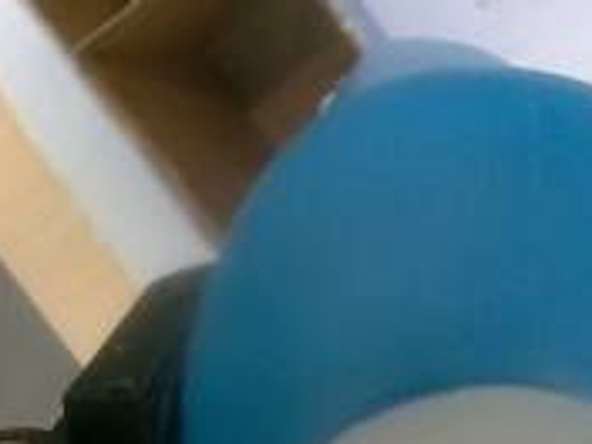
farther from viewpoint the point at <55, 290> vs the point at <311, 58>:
the point at <55, 290>
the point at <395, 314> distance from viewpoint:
6.7 centimetres
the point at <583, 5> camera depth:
40.6 centimetres
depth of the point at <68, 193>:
49.9 centimetres
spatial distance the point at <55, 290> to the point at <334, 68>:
24.7 centimetres
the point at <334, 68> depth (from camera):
44.5 centimetres
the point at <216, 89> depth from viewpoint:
44.1 centimetres
